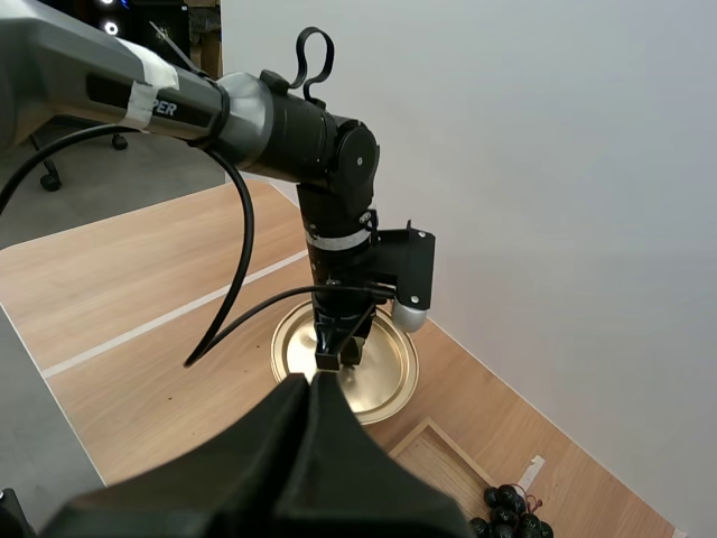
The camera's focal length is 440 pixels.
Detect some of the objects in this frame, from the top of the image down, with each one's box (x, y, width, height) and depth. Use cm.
1. office chair: [29, 120, 100, 72]; 166.4 cm
2. gold metal plate: [271, 302, 148, 122]; 49.0 cm
3. wooden tray: [390, 418, 106, 102]; 50.2 cm

